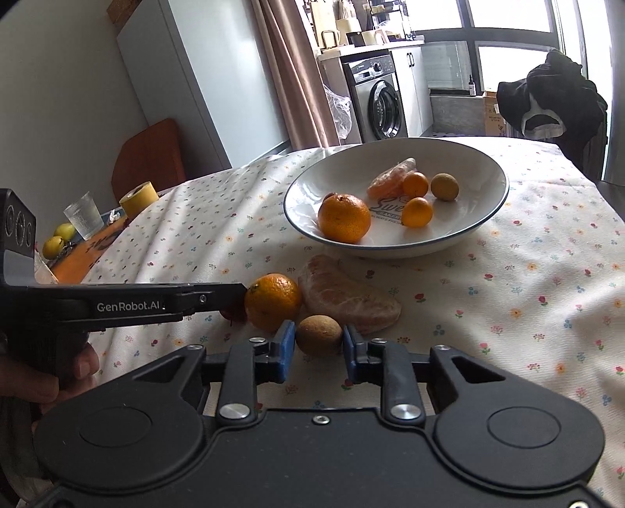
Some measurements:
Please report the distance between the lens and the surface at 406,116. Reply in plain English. 1919 mm, roughly.
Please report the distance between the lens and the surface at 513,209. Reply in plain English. 225 mm, roughly.
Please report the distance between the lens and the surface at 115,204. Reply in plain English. 1097 mm, roughly.
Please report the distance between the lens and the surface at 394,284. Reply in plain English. 200 mm, roughly.
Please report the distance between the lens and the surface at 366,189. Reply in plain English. 306 mm, roughly.
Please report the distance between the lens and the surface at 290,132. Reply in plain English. 1145 mm, roughly.
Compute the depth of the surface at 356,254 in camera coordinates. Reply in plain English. Somewhere near 212 mm.
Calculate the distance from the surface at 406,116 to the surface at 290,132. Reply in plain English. approx 1202 mm
